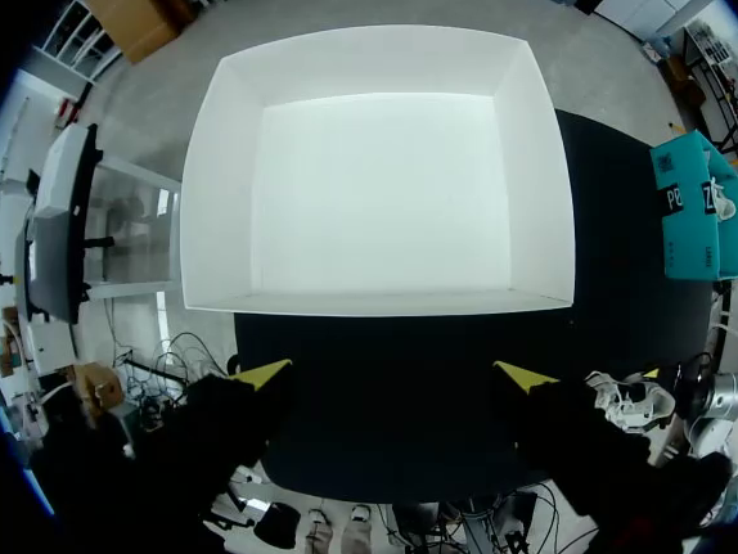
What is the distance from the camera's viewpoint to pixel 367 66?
282 mm

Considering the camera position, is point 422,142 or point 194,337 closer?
point 422,142

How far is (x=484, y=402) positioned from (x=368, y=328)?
0.208 metres

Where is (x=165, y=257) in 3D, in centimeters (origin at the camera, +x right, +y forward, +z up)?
(-117.8, 123.3, 10.2)

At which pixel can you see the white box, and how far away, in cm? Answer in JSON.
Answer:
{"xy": [383, 188], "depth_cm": 34.5}

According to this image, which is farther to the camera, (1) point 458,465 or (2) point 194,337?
(2) point 194,337

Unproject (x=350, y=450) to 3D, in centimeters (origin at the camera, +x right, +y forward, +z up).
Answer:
(-3.5, 36.8, -27.7)

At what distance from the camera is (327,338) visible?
0.362 meters

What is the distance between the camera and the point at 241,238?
1.108 feet

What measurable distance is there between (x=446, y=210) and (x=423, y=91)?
19.1 centimetres

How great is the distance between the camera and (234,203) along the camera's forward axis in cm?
31.8

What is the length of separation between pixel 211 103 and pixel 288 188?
0.546 ft

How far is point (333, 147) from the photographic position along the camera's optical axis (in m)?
0.348

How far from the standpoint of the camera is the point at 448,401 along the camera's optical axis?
13.83 inches

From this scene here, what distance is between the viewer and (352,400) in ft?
1.192

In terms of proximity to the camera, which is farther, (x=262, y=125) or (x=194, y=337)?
(x=194, y=337)

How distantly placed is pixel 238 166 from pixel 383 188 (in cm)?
20.3

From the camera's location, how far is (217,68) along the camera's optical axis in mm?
220
